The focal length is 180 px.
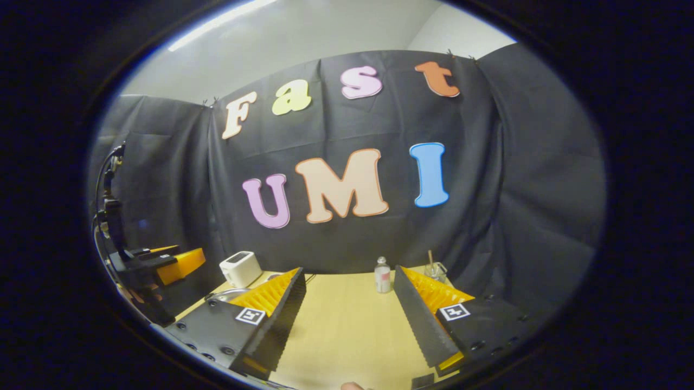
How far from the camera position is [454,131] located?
0.628m

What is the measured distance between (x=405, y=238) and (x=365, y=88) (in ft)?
2.738

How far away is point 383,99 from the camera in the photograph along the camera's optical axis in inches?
25.94

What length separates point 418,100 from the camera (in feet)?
2.059

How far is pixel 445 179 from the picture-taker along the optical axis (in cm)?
67.9

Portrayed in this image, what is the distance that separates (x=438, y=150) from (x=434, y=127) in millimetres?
124

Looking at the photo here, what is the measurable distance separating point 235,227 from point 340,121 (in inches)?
34.93

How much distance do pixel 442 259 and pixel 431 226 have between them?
0.228 meters

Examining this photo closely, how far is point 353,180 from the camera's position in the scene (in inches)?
29.01

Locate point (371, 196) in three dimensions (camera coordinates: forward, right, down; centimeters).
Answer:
(74.0, 10.3, -1.6)

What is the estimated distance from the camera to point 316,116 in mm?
708

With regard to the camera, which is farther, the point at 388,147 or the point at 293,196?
the point at 293,196

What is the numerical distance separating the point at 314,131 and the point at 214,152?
666mm

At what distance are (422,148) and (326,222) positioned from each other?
57.4 centimetres

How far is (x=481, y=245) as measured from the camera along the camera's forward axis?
692mm

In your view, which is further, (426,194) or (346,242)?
(346,242)

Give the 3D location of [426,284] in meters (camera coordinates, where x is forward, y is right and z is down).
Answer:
(0.105, 0.059, 0.072)

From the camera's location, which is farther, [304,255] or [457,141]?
[304,255]

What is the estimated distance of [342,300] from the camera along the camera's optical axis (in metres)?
0.604

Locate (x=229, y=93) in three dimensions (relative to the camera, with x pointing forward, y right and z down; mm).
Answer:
(744, -808, -819)

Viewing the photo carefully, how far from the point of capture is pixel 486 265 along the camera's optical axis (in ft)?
2.216
